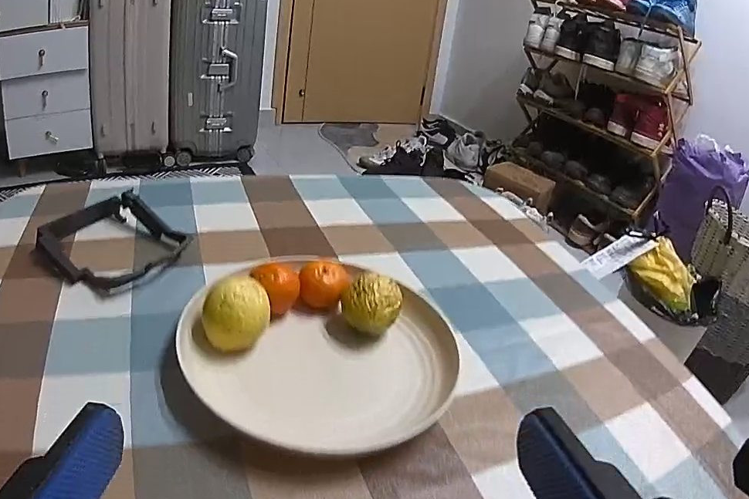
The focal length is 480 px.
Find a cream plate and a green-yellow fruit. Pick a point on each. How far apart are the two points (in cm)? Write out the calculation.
Cream plate: pixel (316, 386), depth ≈ 31.3 cm
Green-yellow fruit: pixel (235, 306), depth ≈ 31.0 cm
Offset across the image ≈ 7.6 cm
Depth offset = 31.3 - 31.0 = 0.3 cm
Distance = sqrt(offset across the image^2 + depth offset^2) = sqrt(7.6^2 + 0.3^2) = 7.6 cm
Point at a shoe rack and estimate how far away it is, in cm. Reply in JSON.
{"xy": [677, 94], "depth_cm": 117.2}
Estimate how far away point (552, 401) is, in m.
0.32
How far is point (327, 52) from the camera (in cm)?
222.9
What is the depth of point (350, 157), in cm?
202.6
